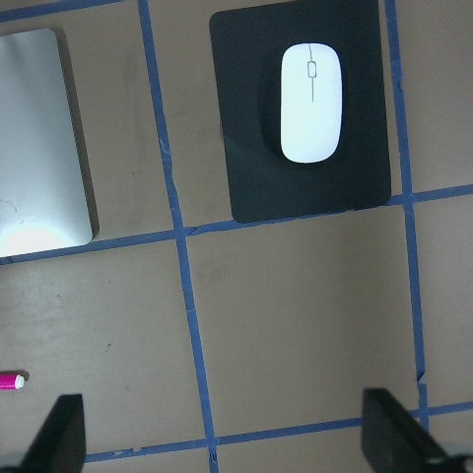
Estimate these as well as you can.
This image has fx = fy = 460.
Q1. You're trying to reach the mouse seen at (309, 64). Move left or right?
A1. right

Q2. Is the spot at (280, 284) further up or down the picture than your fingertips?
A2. up

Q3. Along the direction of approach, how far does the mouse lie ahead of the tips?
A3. 296 mm

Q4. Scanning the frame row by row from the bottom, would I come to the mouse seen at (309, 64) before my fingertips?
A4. no

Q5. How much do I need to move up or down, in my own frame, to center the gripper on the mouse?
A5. 189 mm up

